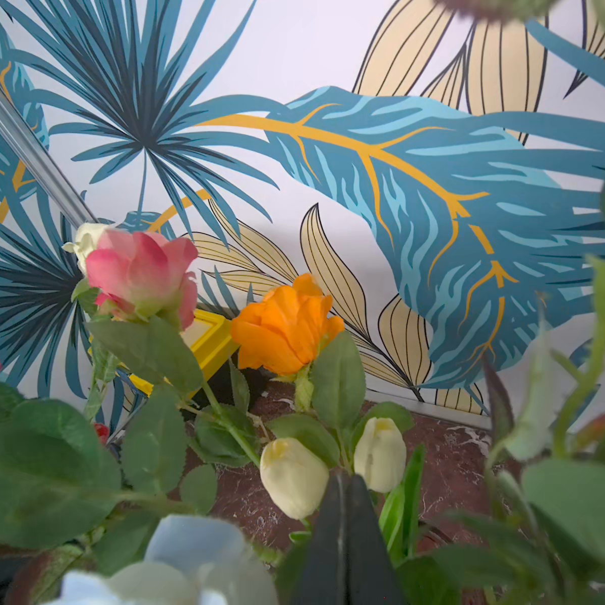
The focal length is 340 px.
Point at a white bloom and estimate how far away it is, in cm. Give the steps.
Location: (379, 450)
Opposite edges: (355, 449), (405, 459)
Span in the image = sqrt((405 - 355)**2 + (459 - 449)**2) = 51 px
Actual span ~ 3.0 cm
Distance = focal length * actual span / span in the image = 340 * 3.0 / 51 = 20.0 cm
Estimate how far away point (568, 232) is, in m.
0.341
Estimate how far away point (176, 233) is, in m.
0.642
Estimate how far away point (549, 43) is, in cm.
26.8
